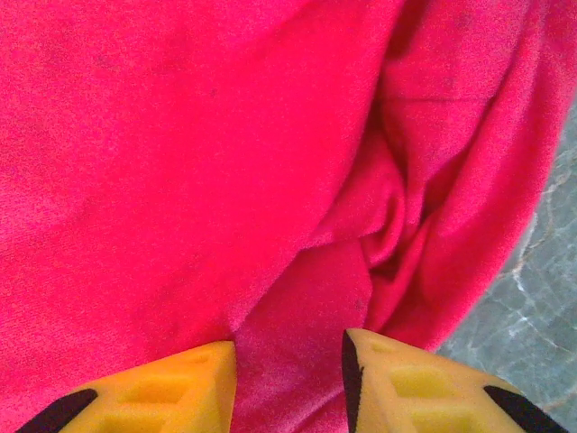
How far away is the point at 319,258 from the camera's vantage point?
0.380ft

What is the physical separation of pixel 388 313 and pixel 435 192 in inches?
1.72

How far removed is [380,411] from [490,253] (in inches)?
3.00

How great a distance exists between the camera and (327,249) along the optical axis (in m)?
0.117

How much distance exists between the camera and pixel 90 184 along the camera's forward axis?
108 millimetres

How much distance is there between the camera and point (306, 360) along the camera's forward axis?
0.357ft

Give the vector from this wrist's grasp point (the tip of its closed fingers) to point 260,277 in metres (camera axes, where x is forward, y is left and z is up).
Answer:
(0.011, 0.008, 0.017)

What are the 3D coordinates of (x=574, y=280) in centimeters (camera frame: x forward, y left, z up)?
(16.4, -13.5, -2.9)

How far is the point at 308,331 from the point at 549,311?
0.125 m

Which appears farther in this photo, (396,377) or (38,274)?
(38,274)

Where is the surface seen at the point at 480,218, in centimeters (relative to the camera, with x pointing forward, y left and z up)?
(11.7, -6.5, 0.0)

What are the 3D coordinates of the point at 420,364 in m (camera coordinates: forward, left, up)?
(0.072, -0.028, -0.030)

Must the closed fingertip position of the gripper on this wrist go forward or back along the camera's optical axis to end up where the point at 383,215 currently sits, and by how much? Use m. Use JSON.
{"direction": "forward", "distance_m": 0.022}

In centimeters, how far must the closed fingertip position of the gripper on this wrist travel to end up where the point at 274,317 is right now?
1.6

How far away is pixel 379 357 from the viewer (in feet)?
0.248

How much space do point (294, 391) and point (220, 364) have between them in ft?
0.130

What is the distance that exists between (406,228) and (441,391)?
6.0cm

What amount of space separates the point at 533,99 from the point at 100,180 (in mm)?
143

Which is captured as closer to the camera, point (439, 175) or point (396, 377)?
point (396, 377)

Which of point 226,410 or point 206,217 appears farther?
point 206,217

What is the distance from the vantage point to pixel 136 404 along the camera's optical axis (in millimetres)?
61

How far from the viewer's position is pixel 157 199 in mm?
112

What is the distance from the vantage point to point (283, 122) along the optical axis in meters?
0.112

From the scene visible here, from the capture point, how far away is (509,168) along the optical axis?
0.383 feet

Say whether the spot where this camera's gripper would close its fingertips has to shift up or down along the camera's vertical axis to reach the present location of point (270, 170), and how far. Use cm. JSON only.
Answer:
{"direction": "up", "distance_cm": 4.9}
